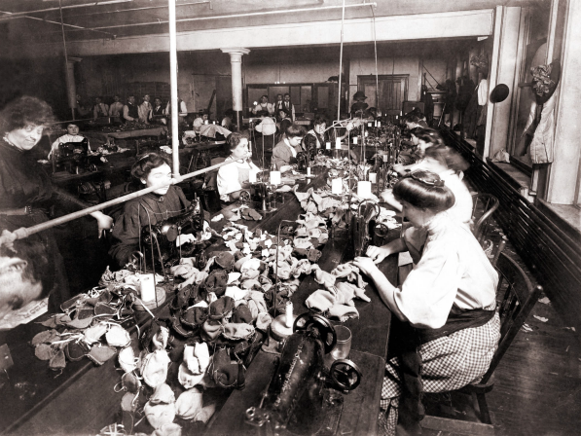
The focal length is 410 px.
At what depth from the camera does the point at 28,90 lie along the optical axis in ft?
43.5

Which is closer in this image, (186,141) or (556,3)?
(556,3)

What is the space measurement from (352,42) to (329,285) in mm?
9527

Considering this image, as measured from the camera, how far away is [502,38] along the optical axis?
7.77 meters

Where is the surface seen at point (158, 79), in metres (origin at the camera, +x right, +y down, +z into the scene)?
(-5.56, -5.83, 17.29)

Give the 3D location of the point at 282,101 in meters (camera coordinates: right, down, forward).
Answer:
(-0.27, -4.05, 14.31)

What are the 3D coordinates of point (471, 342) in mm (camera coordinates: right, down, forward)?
(848, 581, 1925)

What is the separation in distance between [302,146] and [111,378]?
5.69 metres

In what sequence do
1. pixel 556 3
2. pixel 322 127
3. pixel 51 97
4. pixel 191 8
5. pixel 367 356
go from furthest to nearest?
pixel 51 97 → pixel 191 8 → pixel 322 127 → pixel 556 3 → pixel 367 356

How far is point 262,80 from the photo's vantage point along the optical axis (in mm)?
16439

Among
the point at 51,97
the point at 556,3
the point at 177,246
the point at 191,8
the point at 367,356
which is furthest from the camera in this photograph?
the point at 51,97

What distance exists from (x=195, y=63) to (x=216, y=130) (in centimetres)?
832

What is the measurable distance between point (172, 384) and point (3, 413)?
20.6 inches

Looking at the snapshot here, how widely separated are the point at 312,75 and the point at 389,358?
49.5ft

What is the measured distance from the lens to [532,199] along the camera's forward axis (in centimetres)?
464

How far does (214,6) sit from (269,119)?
10.2 ft

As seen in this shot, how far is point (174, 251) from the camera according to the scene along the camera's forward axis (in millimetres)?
2382

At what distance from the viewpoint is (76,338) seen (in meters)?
1.58

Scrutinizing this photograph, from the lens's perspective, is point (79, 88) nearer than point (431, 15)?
No

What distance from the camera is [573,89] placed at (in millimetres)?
3714

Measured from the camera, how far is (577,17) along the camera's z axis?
3513 mm

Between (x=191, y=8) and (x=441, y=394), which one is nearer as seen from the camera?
(x=441, y=394)

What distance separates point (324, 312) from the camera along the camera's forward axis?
1811 mm
